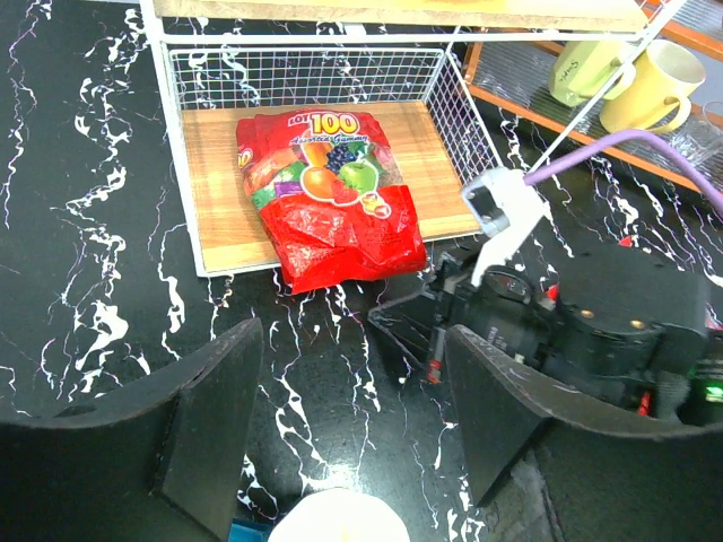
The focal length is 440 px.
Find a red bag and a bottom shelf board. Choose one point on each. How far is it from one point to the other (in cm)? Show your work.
Red bag: at (320, 172), depth ≈ 39.3 cm
Bottom shelf board: at (234, 243), depth ≈ 40.7 cm
Gap across the image ≈ 10.2 cm
Depth gap = 40.7 − 39.3 = 1.4 cm
Straight-line distance = √(gap across the image² + depth gap²) = √(10.2² + 1.4²) = 10.3 cm
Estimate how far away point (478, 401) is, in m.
0.115
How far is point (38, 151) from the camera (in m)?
0.416
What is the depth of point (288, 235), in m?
0.370
